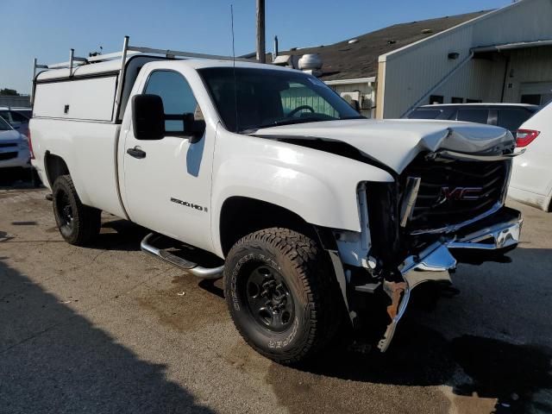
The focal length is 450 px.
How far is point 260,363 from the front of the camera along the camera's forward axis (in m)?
3.12

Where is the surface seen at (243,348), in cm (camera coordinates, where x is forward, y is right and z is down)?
(330, -24, 104)

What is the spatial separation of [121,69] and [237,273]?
8.47 feet

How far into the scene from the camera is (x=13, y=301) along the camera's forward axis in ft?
13.4

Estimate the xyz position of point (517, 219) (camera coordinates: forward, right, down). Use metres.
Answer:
(3.41, 1.84, 0.10)

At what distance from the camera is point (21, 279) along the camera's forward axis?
181 inches

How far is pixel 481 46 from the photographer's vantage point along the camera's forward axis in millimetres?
16188

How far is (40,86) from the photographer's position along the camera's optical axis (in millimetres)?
6129

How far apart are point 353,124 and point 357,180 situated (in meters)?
1.01

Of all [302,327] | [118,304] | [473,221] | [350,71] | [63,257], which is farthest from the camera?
[350,71]

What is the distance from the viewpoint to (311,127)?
10.9 feet

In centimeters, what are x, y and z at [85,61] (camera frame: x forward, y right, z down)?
(586, -248, -190)

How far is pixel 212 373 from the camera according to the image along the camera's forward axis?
2.99 metres

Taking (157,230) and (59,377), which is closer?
(59,377)

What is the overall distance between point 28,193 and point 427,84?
39.7ft

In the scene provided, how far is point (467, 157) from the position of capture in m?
2.86

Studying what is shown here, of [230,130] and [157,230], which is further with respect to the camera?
[157,230]

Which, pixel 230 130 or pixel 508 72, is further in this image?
pixel 508 72

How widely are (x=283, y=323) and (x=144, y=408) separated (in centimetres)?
100

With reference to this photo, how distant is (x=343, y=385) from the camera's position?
2.87m

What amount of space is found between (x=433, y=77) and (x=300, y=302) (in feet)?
46.3

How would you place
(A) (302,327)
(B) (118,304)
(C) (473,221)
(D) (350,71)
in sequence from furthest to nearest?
(D) (350,71) → (B) (118,304) → (C) (473,221) → (A) (302,327)

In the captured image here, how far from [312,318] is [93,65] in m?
4.14
